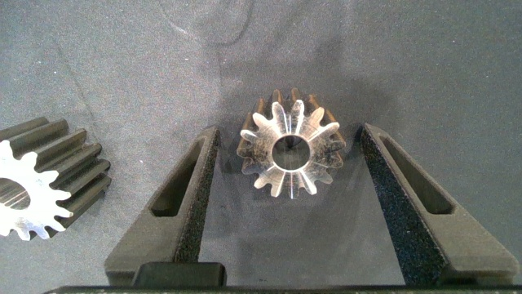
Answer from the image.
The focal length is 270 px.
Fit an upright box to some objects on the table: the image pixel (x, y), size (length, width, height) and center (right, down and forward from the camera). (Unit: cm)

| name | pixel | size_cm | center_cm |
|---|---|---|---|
| metal gear | [293, 144] | [4.0, 3.9, 2.4] | [1.2, -0.3, 11.4] |

